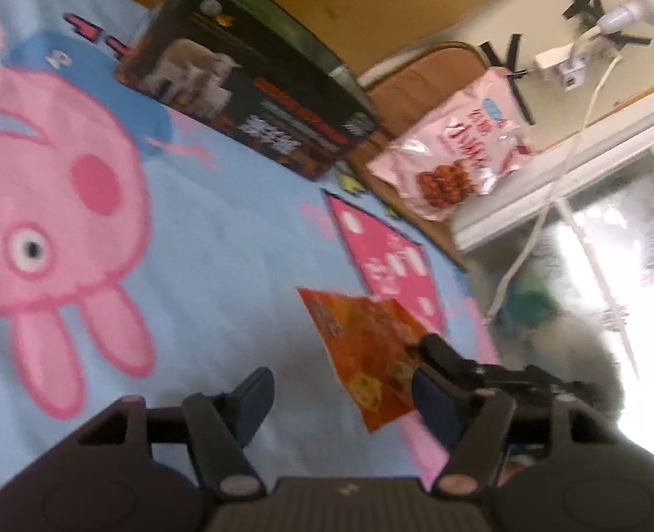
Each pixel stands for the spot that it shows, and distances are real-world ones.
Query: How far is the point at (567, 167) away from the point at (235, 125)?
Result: approximately 27 inches
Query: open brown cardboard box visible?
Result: no
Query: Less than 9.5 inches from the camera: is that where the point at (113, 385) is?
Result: yes
